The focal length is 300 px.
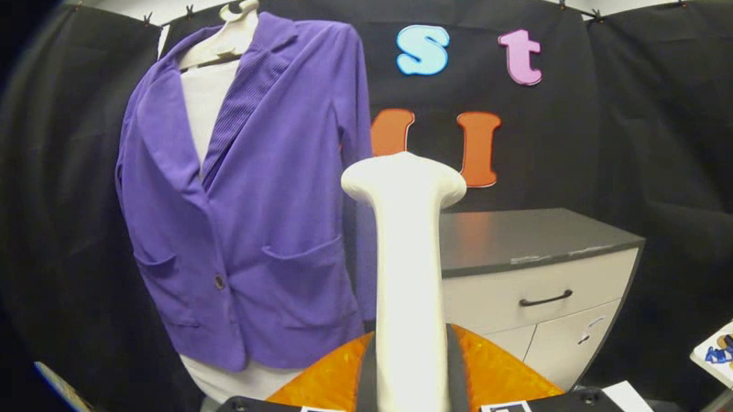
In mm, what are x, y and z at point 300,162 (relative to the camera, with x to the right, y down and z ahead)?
(-92, -68, 401)

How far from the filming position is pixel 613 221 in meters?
0.986

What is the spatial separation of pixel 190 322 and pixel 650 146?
5.242 ft

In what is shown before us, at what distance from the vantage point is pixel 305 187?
0.405 meters

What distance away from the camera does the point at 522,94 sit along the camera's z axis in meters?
1.027

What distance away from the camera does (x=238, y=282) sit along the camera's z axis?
40.3cm

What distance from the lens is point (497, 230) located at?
0.589 meters

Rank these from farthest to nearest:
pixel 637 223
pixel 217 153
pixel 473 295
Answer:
pixel 637 223 > pixel 473 295 > pixel 217 153

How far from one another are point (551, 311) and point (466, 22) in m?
1.235

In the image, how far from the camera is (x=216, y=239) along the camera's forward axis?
39.2 centimetres

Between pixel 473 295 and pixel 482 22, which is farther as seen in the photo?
pixel 482 22

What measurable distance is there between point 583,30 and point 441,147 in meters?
1.052

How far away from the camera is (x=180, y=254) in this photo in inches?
16.08

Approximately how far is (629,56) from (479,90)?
0.813m

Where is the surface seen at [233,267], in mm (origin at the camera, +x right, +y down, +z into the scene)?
(-199, 101, 403)

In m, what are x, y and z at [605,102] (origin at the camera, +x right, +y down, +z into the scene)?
(1.061, -0.570, 0.969)

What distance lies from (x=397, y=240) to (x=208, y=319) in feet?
1.403

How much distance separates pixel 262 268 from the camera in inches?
15.99

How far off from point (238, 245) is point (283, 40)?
13.96 inches

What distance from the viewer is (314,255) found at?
391 mm

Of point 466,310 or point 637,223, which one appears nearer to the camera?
point 466,310

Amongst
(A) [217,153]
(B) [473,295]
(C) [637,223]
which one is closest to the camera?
(A) [217,153]

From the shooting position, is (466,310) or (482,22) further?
(482,22)
